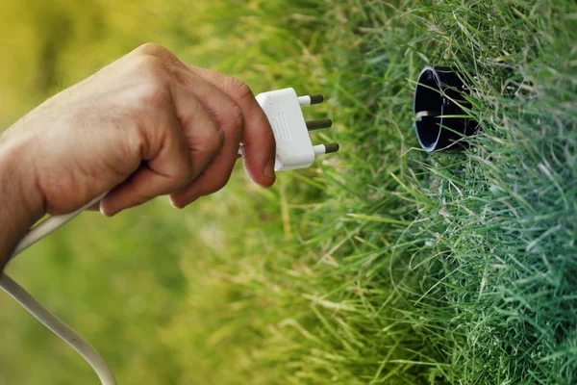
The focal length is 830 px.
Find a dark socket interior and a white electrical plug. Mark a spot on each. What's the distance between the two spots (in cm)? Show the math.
Dark socket interior: at (441, 110), depth ≈ 37.4 cm
White electrical plug: at (293, 128), depth ≈ 37.2 cm
Difference in the image plane ≈ 6.7 cm
Depth difference = 37.4 - 37.2 = 0.2 cm
Total distance = sqrt(difference in the image plane^2 + depth difference^2) = sqrt(6.7^2 + 0.2^2) = 6.7 cm
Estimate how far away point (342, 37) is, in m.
0.49
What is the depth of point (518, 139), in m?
0.33
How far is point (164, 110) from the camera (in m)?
0.33
